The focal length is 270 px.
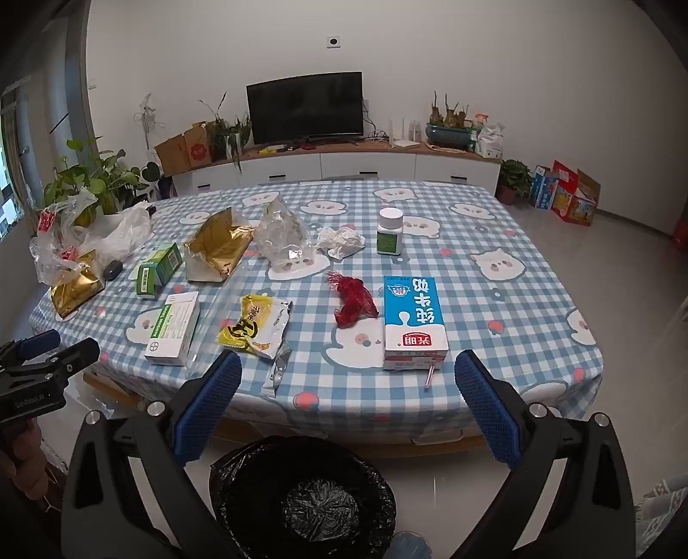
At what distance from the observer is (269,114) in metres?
1.396

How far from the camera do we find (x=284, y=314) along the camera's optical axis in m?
0.323

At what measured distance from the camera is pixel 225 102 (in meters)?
1.395

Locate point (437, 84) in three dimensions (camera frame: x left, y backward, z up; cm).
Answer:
(-55.1, -128.5, 124.9)

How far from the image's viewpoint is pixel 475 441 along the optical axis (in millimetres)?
436

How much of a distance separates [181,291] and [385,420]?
1.214 ft

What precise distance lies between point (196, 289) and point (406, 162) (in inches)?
55.89

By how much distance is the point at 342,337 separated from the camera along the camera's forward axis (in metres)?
0.312

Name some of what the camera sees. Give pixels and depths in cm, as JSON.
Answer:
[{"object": "milk carton", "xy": [413, 318], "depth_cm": 27.7}]

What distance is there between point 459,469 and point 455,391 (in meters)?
0.497

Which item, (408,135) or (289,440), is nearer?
(289,440)

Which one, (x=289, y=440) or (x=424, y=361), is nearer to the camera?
(x=424, y=361)

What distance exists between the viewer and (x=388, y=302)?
0.295 metres

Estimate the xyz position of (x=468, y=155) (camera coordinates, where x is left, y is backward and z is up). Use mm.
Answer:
(-726, -1392, 765)

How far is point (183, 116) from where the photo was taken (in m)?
1.430

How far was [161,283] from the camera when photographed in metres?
0.380

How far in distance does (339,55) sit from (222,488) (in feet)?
6.421

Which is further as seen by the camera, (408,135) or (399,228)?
(408,135)
